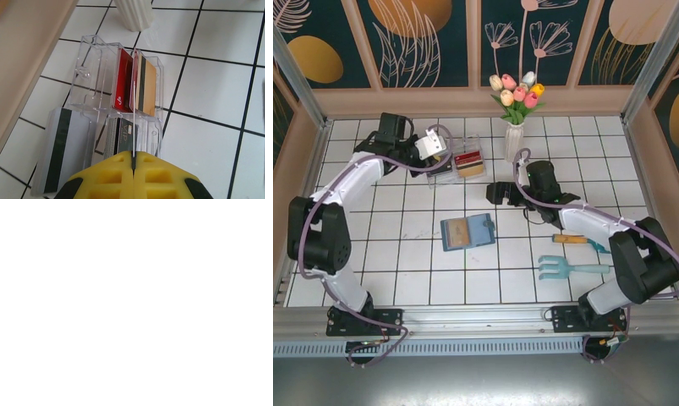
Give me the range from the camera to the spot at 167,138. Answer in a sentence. The distance between the camera and the spot at 167,138 comes out to 9.6 inches.
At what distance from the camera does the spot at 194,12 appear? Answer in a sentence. In camera coordinates, the spot at 194,12 has a depth of 11.9 inches.
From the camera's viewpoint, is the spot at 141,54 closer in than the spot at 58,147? No.
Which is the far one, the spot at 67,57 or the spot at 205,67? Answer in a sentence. Out of the spot at 67,57 and the spot at 205,67, the one further from the camera is the spot at 67,57.
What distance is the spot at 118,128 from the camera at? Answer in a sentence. The distance between the camera and the spot at 118,128 comes out to 7.6 inches.
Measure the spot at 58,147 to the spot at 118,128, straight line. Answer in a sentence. The spot at 58,147 and the spot at 118,128 are 2.6 inches apart.
